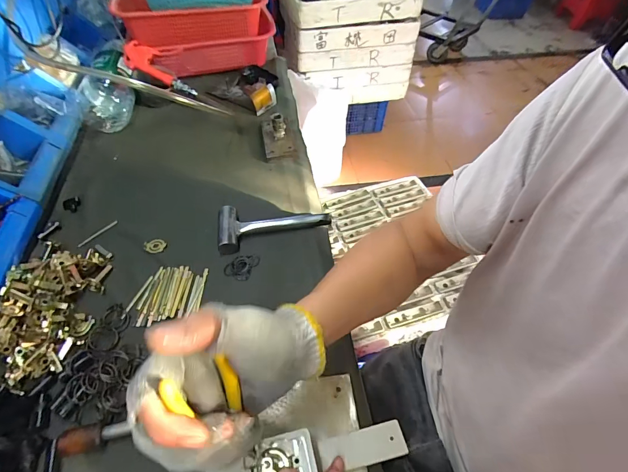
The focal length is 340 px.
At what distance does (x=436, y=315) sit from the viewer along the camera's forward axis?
2.915ft

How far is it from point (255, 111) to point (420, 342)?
1.879ft

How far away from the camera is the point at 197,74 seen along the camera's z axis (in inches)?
33.44

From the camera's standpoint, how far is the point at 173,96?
0.51m

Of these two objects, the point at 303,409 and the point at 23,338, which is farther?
the point at 23,338

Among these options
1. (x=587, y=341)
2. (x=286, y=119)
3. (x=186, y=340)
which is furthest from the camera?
(x=286, y=119)

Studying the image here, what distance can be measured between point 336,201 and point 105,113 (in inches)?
27.34

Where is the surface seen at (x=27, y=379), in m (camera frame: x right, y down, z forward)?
(-0.344, 0.171, 0.402)

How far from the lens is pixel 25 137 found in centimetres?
58.6

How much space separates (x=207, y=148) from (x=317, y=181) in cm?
105.8

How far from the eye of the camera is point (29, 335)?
0.42 meters

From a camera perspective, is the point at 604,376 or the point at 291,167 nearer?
the point at 604,376

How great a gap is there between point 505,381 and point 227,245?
371 millimetres

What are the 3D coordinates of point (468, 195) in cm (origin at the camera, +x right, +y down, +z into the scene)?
(14.2, -3.8, 32.1)

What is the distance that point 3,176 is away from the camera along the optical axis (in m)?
0.56

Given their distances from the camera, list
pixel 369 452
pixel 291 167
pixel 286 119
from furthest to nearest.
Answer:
pixel 286 119, pixel 291 167, pixel 369 452

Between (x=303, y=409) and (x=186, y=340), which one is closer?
(x=186, y=340)

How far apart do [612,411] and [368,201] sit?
930 millimetres

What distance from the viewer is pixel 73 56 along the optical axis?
2.302 feet

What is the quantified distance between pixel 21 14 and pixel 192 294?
670mm

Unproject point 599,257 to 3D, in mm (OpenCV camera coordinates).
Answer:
(185, 13, 231)

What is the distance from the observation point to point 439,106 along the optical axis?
2343mm

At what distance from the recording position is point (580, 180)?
0.772 ft
